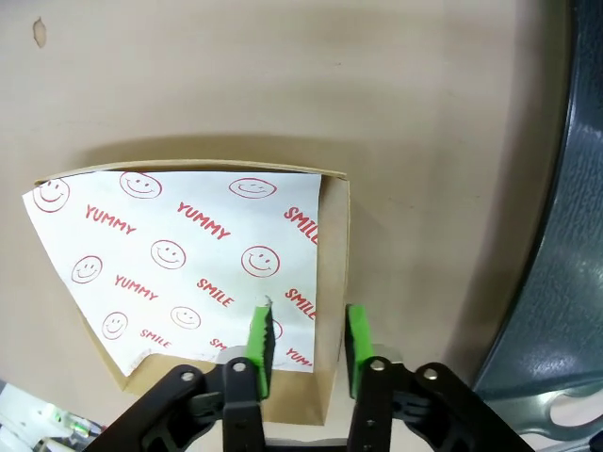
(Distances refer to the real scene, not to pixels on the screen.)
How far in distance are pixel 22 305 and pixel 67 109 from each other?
17.7 cm

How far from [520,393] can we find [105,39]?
0.318 m

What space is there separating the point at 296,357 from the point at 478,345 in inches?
4.22

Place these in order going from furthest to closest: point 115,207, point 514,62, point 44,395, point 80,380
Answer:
point 44,395 > point 80,380 > point 115,207 > point 514,62

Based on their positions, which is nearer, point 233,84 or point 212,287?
point 233,84

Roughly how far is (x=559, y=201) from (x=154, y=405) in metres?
0.174

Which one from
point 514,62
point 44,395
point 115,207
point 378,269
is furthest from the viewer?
point 44,395

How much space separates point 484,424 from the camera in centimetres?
7.0

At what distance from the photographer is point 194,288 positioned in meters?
0.168

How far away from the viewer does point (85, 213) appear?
0.131m

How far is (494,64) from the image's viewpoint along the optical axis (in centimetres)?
10.8

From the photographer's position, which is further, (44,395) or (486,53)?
(44,395)

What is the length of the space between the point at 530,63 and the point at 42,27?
0.221 m

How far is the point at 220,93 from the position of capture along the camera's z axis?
12.5 cm

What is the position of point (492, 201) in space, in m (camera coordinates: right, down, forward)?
(0.083, -0.014, 0.135)

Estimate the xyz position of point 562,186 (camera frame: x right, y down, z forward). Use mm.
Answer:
(116, -21, 121)

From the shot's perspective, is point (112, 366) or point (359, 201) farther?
point (112, 366)

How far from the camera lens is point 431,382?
3.56 inches

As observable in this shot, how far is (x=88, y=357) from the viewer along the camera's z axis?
0.724 feet

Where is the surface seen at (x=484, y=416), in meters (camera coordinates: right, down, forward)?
(0.048, 0.048, 0.072)

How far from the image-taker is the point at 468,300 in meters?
0.161

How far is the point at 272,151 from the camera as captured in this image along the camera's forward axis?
0.134m

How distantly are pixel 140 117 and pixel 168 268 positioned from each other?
74mm
